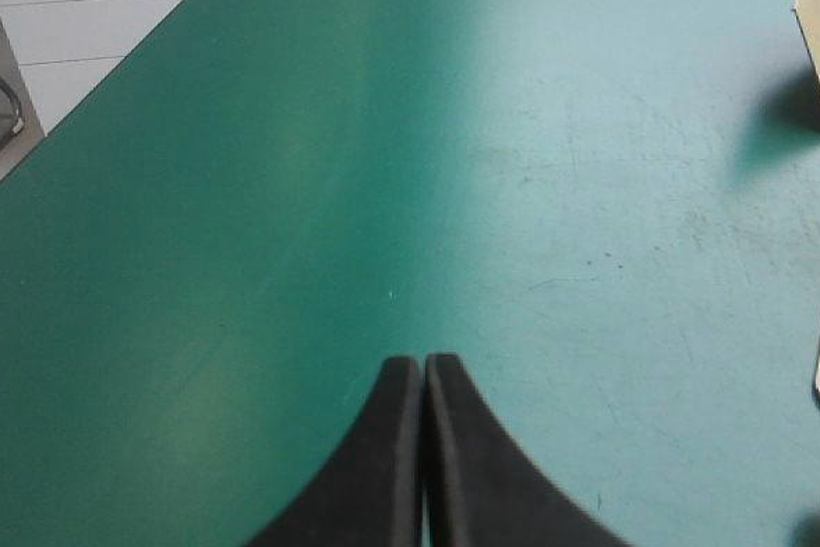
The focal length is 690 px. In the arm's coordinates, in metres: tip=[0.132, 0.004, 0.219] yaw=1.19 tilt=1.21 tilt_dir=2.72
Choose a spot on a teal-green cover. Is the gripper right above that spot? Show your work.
Teal-green cover: pixel (324, 177)
Where the gripper would land: below the image
Error right in the image ~ -0.039 m
Error up in the image ~ 0.262 m
Image right, in the arm's axes = (cos(yaw), sin(yaw)) = (cos(1.19), sin(1.19)) = (0.372, 0.928)
Image up, in the arm's axes = (-sin(yaw), cos(yaw)) = (-0.928, 0.372)
Move = error right * image right + error up * image up = -0.039 * (0.372, 0.928) + 0.262 * (-0.928, 0.372) = (-0.258, 0.061) m
Goal = tip + move = (0.132, 0.004) + (-0.258, 0.061) = (-0.126, 0.065) m
Length of the move = sqrt((-0.258)**2 + 0.061**2) = 0.265 m
Lined up (within 0.02 m)? 0.265 >= 0.02, so no
